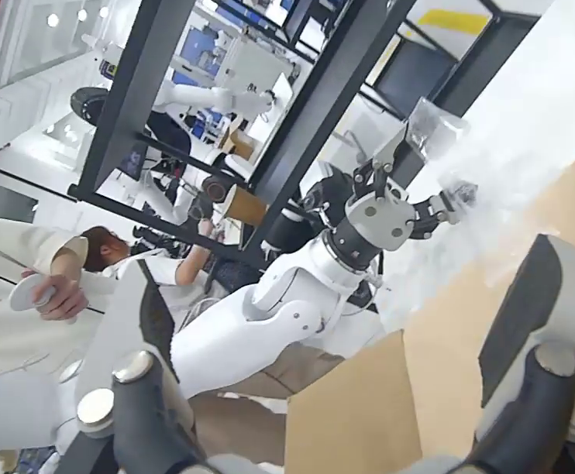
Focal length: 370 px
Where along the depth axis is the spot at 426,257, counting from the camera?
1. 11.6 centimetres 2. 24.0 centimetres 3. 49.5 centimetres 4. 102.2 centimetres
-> 3
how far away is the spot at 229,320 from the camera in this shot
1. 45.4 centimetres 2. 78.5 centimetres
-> 1
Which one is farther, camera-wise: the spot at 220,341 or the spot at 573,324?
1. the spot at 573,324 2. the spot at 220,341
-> 2
